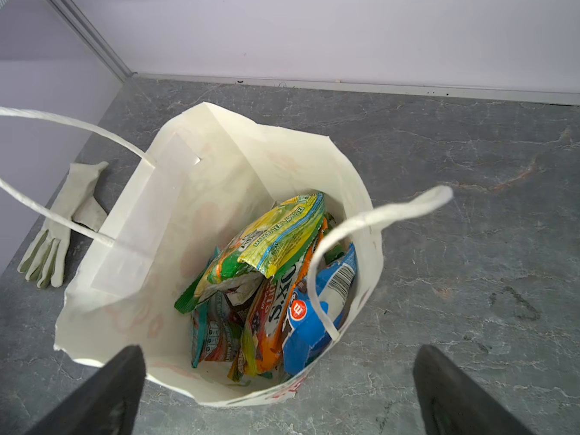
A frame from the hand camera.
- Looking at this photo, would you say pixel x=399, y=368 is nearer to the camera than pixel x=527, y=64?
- Yes.
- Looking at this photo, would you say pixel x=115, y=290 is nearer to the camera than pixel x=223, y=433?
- Yes.
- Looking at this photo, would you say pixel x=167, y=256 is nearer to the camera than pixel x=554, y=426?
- Yes.
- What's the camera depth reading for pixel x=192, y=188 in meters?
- 0.269 m.
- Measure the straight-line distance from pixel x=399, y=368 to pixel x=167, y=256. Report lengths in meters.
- 0.298 m.
